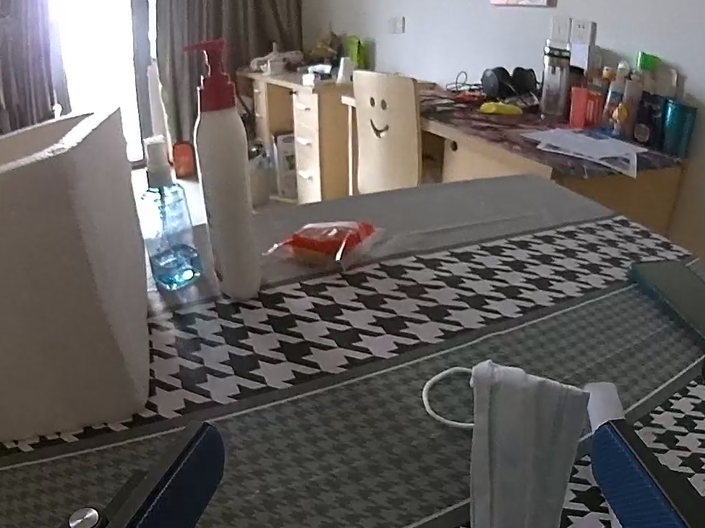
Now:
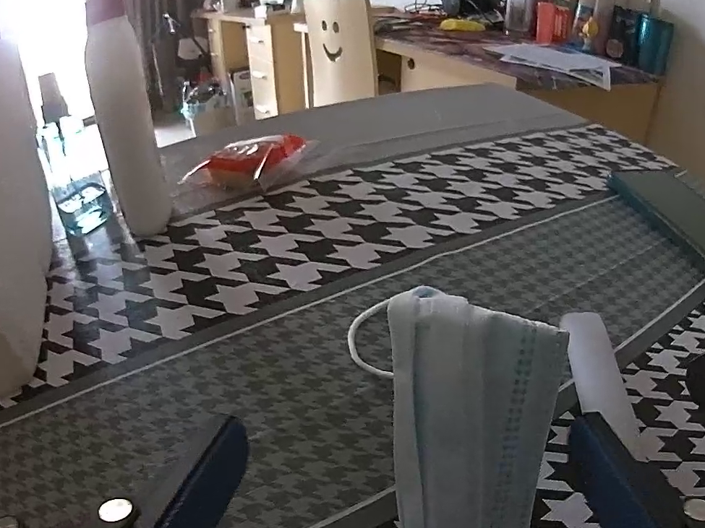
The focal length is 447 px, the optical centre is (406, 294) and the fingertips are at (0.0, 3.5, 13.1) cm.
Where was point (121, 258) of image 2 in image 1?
[218, 316]
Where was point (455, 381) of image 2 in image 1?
[516, 423]
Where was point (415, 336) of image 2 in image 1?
[490, 394]
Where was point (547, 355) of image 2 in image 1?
[575, 410]
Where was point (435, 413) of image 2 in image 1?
[501, 444]
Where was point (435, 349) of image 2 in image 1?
[503, 402]
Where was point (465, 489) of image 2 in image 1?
[519, 498]
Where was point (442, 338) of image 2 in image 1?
[508, 395]
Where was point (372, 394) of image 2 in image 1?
[442, 438]
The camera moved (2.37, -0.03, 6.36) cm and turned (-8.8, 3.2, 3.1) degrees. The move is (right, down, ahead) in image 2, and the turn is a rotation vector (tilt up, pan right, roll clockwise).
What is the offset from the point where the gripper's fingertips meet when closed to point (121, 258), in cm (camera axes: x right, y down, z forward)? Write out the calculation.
Same point in image 1: (218, 316)
Lens distortion: too large to triangulate
Depth ≈ 24.5 cm
Right of the camera ≈ -18.4 cm
Down from the camera ≈ -2.3 cm
Offset = (right, down, depth) − fingertips = (-18.4, -2.3, 24.5) − (0.0, 3.5, 13.1) = (-18.4, -5.8, 11.4) cm
If I closed now, would that point be between the fingertips? no
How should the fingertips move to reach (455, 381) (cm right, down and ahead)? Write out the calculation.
Same point in image 1: (516, 423)
Lens distortion: too large to triangulate
Depth ≈ 11.5 cm
Right of the camera = (x − centre x) × depth / focal length = (455 − 406) × 11.5 / 447 = 1.3 cm
Down from the camera = (y − centre y) × depth / focal length = (381 − 294) × 11.5 / 447 = 2.2 cm
Offset = (right, down, depth) − fingertips = (1.3, 2.2, 11.5) − (0.0, 3.5, 13.1) = (1.3, -1.3, -1.6) cm
If I closed now, would that point be between the fingertips? maybe
